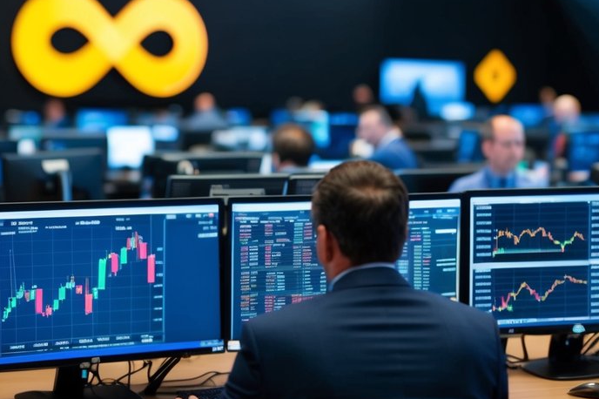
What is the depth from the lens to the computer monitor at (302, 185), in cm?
402.7
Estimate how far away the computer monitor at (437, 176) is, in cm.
490.2
